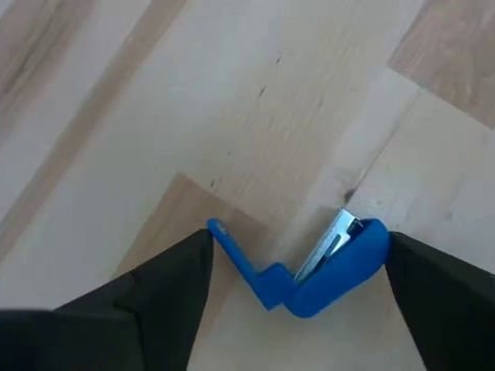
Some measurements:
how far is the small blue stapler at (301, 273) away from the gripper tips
Roughly 1.0 centimetres

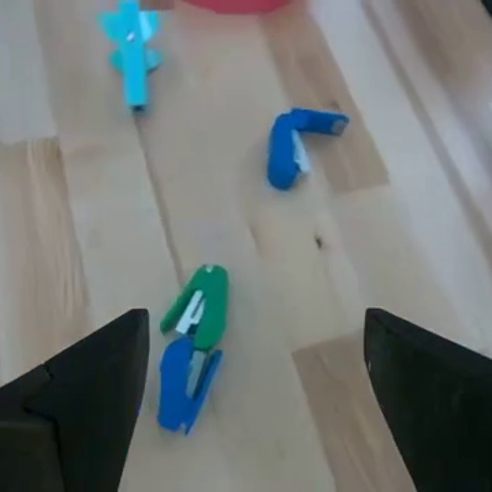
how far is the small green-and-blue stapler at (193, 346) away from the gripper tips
Roughly 9.1 centimetres

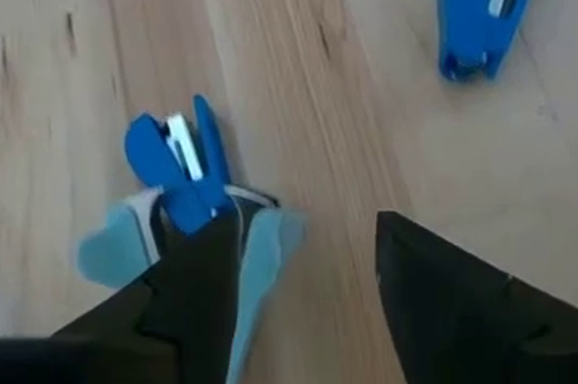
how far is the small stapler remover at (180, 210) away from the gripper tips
Roughly 4.4 centimetres

